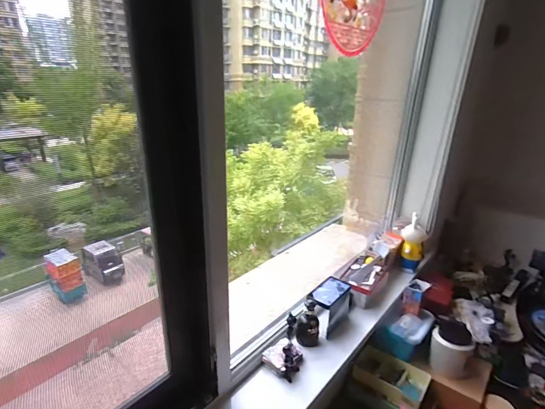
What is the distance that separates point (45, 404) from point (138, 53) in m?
0.733

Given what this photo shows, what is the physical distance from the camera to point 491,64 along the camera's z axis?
168.3 cm

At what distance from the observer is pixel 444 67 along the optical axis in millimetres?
1216

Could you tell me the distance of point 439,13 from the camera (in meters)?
1.187

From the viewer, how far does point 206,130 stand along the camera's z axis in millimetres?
511

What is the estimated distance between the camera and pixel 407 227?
1.242m

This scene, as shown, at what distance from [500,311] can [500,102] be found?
105.0 centimetres

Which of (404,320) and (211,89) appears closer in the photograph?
(211,89)

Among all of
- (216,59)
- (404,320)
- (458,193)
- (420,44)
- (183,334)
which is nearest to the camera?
(216,59)

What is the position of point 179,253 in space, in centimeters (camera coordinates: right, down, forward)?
(-17.1, 9.1, 57.1)

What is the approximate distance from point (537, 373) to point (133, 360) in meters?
1.236

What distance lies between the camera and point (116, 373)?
2.429 ft

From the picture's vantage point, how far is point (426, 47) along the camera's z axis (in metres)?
1.220

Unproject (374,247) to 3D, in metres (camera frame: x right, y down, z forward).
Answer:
(0.362, 0.161, 1.211)

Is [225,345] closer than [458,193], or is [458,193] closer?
[225,345]

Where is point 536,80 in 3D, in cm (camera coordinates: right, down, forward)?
(114.2, -53.5, 157.0)

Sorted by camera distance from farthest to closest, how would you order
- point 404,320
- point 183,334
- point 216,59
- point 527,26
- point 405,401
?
1. point 527,26
2. point 404,320
3. point 405,401
4. point 183,334
5. point 216,59

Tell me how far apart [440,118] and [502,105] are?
715 millimetres

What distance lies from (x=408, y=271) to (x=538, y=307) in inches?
27.83

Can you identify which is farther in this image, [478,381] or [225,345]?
[478,381]

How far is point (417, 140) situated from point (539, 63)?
0.711 m

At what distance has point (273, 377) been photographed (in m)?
0.771

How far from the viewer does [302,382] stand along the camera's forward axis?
29.58 inches
